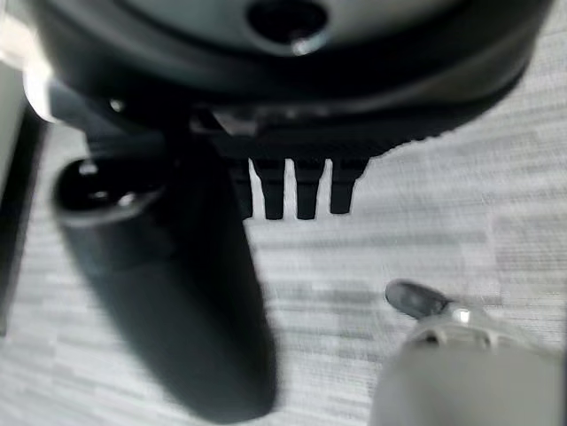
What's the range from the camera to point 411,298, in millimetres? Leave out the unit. 535
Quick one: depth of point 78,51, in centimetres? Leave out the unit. 4.5
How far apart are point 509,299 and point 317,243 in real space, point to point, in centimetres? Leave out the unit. 38.3
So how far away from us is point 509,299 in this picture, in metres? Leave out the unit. 0.498
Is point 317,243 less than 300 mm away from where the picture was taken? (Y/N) N.
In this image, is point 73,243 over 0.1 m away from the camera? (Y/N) N.
